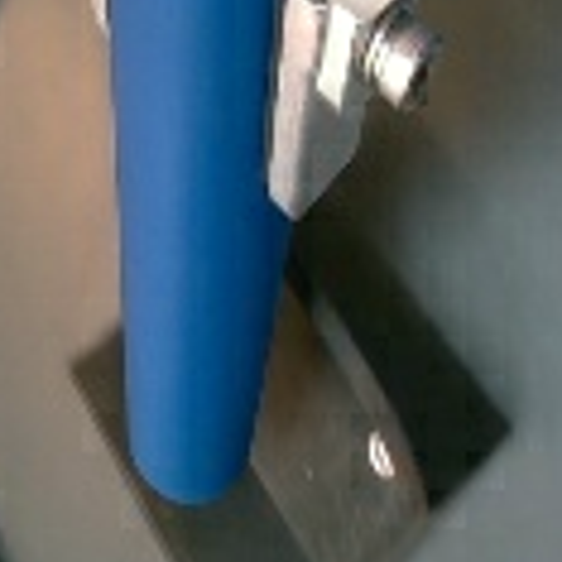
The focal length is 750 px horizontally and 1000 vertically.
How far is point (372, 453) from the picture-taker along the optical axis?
10.10 inches

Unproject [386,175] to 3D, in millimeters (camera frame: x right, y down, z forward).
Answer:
(35, -27, 261)

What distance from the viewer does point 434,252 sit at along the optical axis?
254 millimetres

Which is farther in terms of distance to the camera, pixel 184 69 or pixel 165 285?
pixel 165 285

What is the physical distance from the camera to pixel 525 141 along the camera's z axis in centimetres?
23.9

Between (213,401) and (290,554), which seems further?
(290,554)

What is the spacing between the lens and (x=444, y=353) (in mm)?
247

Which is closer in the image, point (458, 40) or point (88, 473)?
point (458, 40)

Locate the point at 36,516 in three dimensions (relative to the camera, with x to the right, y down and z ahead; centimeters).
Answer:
(-11.9, 8.6, 35.6)

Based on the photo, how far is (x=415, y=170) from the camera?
256mm

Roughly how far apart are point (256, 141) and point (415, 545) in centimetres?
15.3

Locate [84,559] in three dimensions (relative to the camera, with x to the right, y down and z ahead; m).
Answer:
(-0.090, 0.096, 0.340)

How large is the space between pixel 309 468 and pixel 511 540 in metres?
0.067

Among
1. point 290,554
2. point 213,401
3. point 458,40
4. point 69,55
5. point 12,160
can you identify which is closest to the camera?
point 213,401

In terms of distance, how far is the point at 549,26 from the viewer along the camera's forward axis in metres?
0.233

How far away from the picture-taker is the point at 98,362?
0.290m

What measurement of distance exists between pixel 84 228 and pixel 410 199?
0.493ft

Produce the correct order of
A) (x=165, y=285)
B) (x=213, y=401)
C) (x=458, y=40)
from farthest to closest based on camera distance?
(x=458, y=40) > (x=213, y=401) > (x=165, y=285)

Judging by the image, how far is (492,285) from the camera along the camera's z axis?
246 mm

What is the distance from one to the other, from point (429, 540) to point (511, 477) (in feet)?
0.106

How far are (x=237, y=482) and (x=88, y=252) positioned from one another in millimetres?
107

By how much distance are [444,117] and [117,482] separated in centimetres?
18.1

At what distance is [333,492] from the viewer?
269 mm
